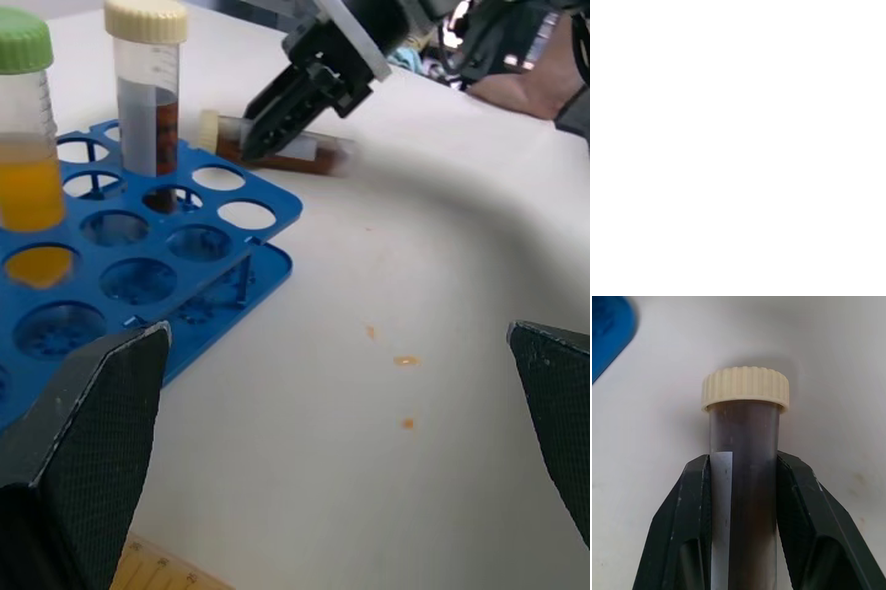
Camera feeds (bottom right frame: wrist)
closer: the cream cap at x=745, y=385 or the spot at pixel x=666, y=377 ... The cream cap at x=745, y=385
farthest of the spot at pixel x=740, y=547 and the spot at pixel x=641, y=313 ... The spot at pixel x=641, y=313
nearer of the spot at pixel x=758, y=408 and the spot at pixel x=677, y=428 ... The spot at pixel x=758, y=408
spatial distance the cream cap at x=745, y=385 to the spot at pixel x=641, y=313 ... 0.079 m
the spot at pixel x=855, y=477 depth from viewpoint ... 0.106 m
distance from camera to the spot at pixel x=860, y=423 ... 0.109 m
Euclidean the spot at pixel x=740, y=547–the spot at pixel x=855, y=477 ... 0.059 m
